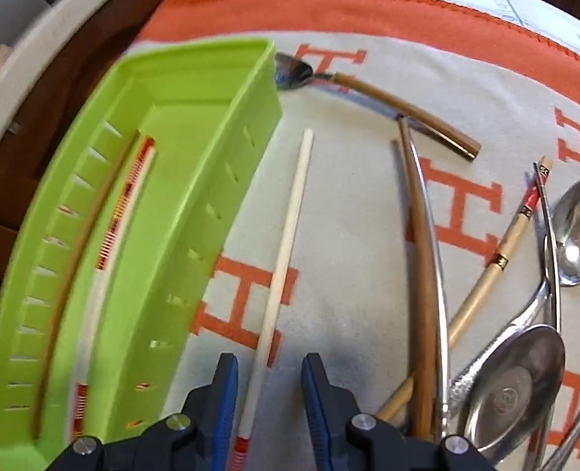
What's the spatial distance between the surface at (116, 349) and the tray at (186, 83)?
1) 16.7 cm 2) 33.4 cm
1)
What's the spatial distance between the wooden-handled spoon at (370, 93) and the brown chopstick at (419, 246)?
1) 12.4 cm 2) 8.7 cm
2)
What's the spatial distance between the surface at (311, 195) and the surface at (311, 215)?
1.0 cm
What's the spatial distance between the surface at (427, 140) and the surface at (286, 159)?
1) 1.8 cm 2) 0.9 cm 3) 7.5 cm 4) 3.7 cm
3)
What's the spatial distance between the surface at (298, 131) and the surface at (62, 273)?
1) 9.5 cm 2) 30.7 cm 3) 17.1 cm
3)
